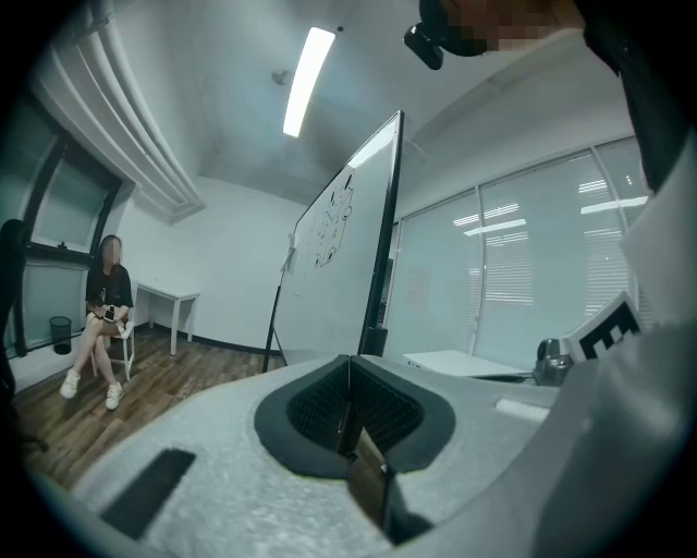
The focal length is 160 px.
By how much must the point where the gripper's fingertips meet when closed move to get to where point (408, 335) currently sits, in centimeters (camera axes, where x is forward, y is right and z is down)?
(159.1, 65.3, 59.2)

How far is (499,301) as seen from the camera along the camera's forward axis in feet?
3.233

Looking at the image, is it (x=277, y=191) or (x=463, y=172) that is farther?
(x=277, y=191)

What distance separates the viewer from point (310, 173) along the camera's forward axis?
2.777 metres

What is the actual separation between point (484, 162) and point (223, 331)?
13.126ft

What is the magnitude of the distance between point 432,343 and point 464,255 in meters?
0.887

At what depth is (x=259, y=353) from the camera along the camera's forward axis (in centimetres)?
229.3

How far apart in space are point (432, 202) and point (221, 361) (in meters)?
3.365

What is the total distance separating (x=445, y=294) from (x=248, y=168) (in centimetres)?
349.5

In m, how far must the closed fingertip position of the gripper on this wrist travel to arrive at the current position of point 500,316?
1.423

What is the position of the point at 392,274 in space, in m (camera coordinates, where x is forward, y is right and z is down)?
(2.174, 0.587, -0.036)

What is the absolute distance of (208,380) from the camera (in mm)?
1238

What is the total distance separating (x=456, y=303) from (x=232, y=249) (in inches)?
116.46

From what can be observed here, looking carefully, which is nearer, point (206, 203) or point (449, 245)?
point (449, 245)

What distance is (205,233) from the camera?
6.602 ft

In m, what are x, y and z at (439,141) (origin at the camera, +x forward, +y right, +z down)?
(1.803, 1.309, -1.969)

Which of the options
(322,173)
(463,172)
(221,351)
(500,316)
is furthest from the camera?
(322,173)

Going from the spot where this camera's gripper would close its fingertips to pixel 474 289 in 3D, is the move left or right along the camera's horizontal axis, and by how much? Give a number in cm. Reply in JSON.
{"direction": "right", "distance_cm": 104.9}

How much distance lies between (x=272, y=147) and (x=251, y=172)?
623 mm

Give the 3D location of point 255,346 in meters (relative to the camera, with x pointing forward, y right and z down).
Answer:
(2.284, -1.478, 1.096)

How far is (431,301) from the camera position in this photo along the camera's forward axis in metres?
1.559

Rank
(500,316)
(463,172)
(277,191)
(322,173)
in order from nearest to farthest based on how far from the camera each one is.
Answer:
(500,316)
(463,172)
(277,191)
(322,173)

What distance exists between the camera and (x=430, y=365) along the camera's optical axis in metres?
0.786

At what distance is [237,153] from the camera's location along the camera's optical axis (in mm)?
2223

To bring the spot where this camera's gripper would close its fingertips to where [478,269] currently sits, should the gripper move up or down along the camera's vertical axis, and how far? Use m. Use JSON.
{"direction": "up", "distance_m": 0.113}

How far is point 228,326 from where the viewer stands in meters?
2.135

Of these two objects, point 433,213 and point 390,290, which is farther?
point 390,290
